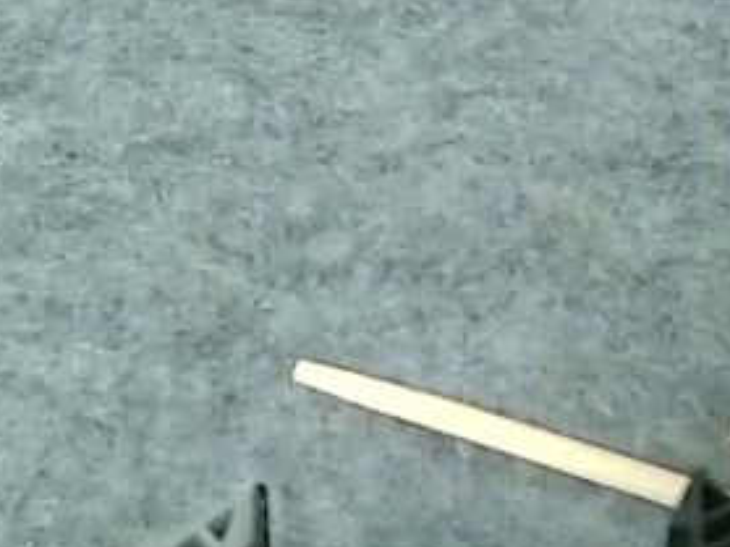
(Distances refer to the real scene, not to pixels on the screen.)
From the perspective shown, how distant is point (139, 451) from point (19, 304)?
0.114 ft

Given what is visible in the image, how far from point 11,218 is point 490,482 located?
0.096 metres

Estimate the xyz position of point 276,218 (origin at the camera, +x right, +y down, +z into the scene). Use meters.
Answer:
(-0.016, -0.010, 0.212)

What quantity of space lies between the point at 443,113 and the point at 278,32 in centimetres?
3.6

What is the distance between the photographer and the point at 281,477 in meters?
0.193

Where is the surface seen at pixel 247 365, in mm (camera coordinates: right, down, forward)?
(-20, 16, 201)

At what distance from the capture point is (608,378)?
7.91 inches

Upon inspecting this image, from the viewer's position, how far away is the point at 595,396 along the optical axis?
0.199 metres

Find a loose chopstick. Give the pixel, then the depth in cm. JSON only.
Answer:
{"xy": [482, 433], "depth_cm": 19.3}

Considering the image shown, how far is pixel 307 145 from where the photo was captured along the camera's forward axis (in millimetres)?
218

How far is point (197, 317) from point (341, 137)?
4.3cm

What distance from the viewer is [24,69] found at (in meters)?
0.225

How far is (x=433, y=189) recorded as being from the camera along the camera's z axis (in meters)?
0.214

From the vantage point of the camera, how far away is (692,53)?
0.751 ft

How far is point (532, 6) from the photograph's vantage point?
0.761 feet
